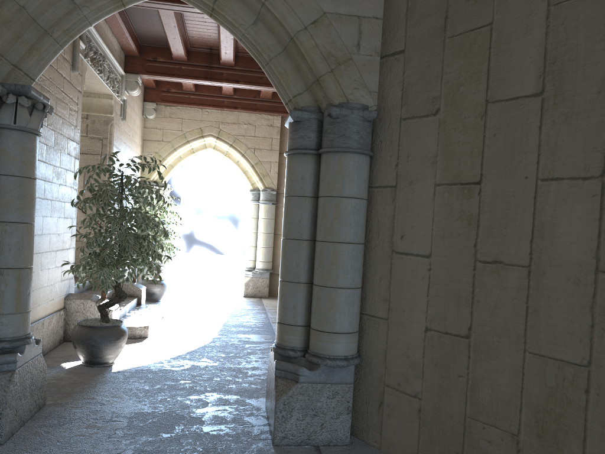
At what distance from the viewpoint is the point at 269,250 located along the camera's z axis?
333 inches

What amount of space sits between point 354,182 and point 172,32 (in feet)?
12.9

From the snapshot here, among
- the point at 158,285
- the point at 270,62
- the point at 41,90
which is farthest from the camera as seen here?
the point at 158,285

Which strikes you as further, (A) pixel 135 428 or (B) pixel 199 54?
(B) pixel 199 54

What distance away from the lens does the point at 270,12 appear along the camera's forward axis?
105 inches

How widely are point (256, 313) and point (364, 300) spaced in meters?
4.18

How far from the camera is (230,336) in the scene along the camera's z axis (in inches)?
210

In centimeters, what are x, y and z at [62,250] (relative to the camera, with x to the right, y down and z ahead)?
(-206, 0, 450)

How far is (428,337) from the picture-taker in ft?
8.09

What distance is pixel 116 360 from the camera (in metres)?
4.11

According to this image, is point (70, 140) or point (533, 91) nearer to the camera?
point (533, 91)

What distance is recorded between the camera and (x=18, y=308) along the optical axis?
8.75 ft

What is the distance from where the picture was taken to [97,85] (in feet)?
18.4

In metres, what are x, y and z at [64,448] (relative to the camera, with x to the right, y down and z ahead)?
(-1.13, 0.94, 2.49)

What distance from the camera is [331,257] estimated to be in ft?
8.79

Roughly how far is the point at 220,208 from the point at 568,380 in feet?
28.6

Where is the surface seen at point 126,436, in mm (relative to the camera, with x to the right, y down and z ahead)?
(-899, 946, 2676)

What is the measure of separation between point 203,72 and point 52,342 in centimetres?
389

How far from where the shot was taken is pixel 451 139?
7.84 ft

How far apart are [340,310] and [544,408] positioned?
104 centimetres

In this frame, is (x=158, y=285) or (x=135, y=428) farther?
(x=158, y=285)

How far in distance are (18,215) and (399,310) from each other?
197 cm

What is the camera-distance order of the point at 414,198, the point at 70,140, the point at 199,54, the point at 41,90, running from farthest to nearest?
the point at 199,54, the point at 70,140, the point at 41,90, the point at 414,198
